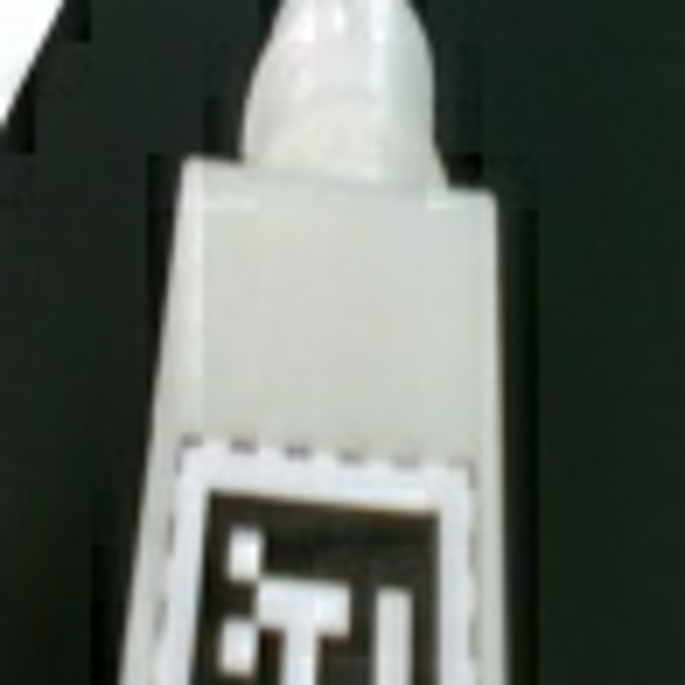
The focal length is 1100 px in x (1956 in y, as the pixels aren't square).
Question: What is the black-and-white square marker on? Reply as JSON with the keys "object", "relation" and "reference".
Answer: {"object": "black-and-white square marker", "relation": "on", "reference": "pale grey tapered piece"}

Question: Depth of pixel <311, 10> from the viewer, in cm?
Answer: approximately 12.4 cm

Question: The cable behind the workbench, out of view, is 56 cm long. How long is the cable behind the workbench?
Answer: 56 cm

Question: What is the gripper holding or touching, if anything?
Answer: Can't tell from this view

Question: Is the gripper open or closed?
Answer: Can't tell from this view

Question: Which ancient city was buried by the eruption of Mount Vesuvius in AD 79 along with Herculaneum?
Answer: Pompeii

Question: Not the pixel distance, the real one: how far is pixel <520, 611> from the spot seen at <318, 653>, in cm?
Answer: approximately 4.4 cm

